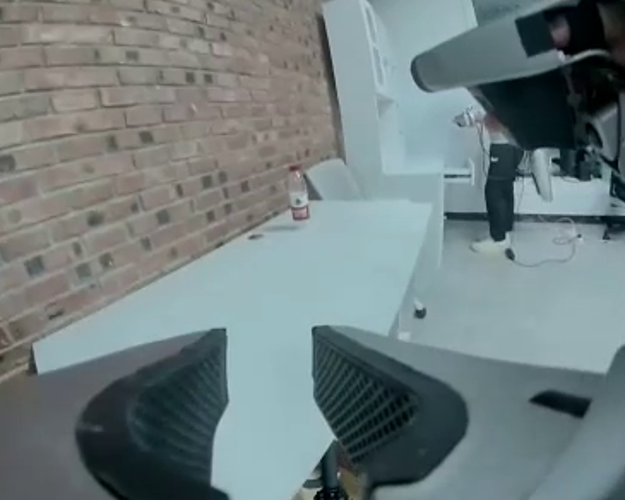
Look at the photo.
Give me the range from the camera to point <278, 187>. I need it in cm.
approx. 116.1 cm

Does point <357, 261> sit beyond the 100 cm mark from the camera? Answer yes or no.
no

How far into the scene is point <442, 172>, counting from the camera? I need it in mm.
approx. 1534 mm

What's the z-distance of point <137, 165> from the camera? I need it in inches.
approx. 22.4 in

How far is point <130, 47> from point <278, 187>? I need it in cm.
approx. 81.9 cm

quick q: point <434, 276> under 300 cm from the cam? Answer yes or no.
yes

